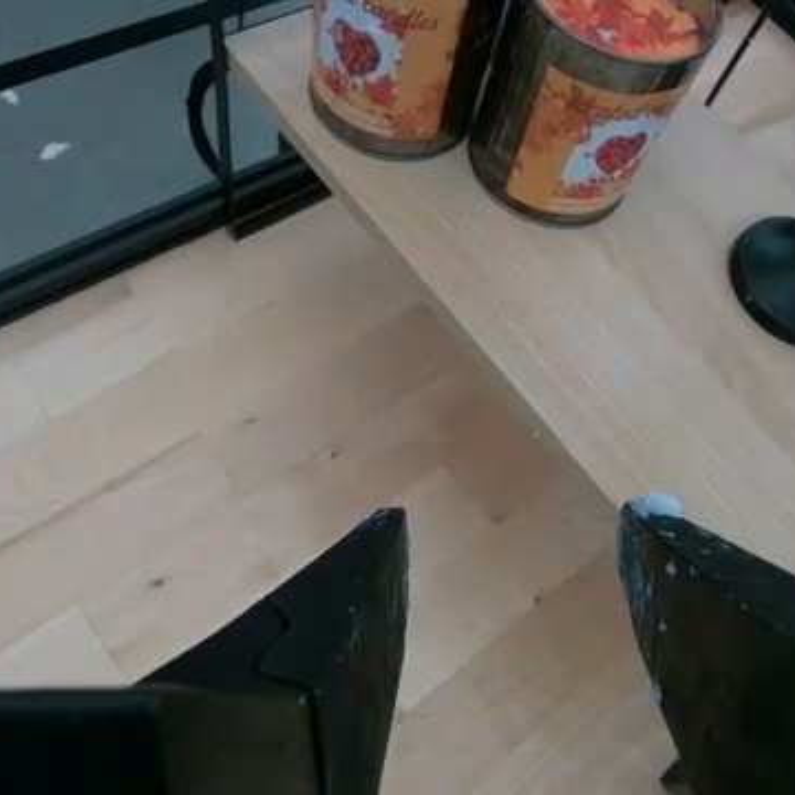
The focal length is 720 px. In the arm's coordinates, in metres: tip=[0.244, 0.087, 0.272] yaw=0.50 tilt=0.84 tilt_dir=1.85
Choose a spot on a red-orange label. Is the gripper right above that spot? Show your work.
Red-orange label: at (385, 40)
Spot straight below the gripper: (329, 687)
Gap right in the picture: about -0.014 m (measured parallel to the ground, though from here the point appears right of the landing spot)
Gap up in the picture: about 0.205 m
Picture right, in the arm's axes = (cos(yaw), sin(yaw)) = (cos(0.50), sin(0.50)) = (0.878, 0.479)
Picture up, in the arm's axes = (-sin(yaw), cos(yaw)) = (-0.479, 0.878)
Move = gap right * picture right + gap up * picture up = -0.014 * (0.878, 0.479) + 0.205 * (-0.479, 0.878) = (-0.110, 0.173) m
Goal = tip + move = (0.244, 0.087) + (-0.110, 0.173) = (0.134, 0.260) m
Length of the move = sqrt((-0.110)^2 + 0.173^2) = 0.205 m
Lined up (within 0.02 m)? 0.205 >= 0.02, so no
